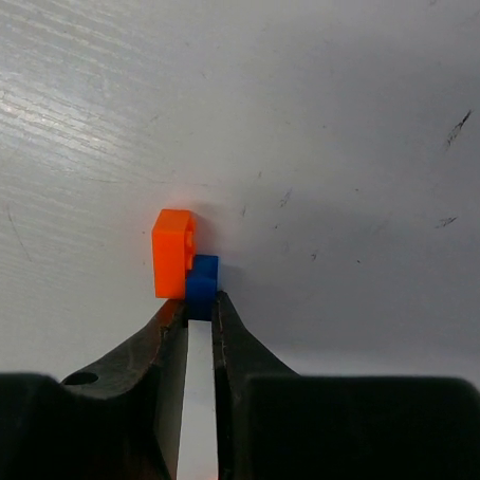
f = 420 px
The small blue brick @ (202, 278) length, in centimetres? Return JSON.
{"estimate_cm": 2.1}

Depth of the small orange lego @ (174, 246) from the viewer, in centimetres? Return JSON.
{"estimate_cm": 12.4}

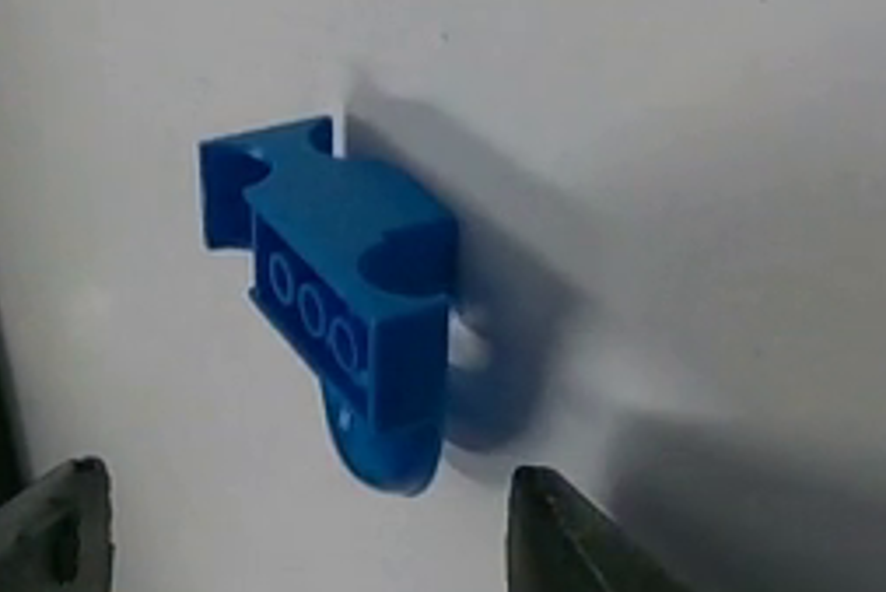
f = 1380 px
Depth of the blue lego @ (351, 243) from the viewer, in centimetres? Return JSON.
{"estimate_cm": 15.4}

